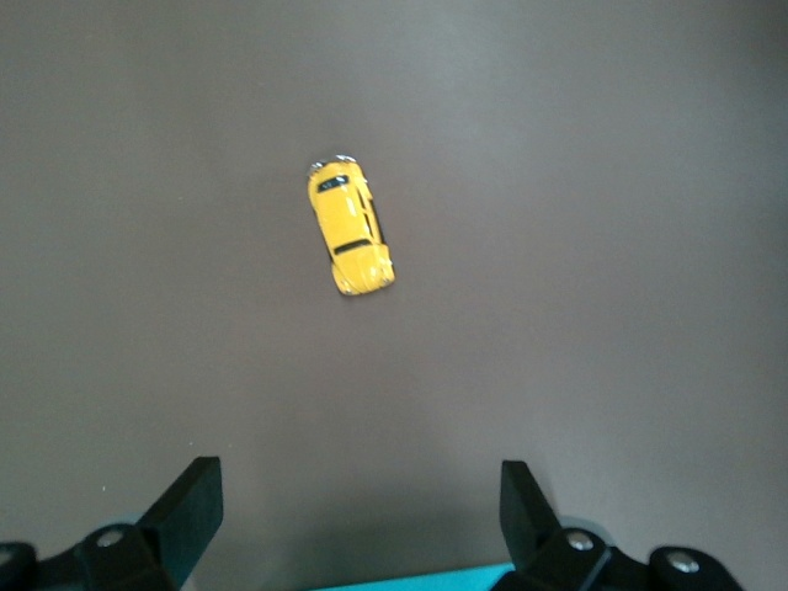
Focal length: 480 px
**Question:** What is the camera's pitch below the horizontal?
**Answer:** ~84 degrees

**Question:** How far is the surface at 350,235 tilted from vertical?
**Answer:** ~85 degrees

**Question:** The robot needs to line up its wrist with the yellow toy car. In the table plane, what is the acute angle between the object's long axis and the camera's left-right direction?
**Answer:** ~73 degrees

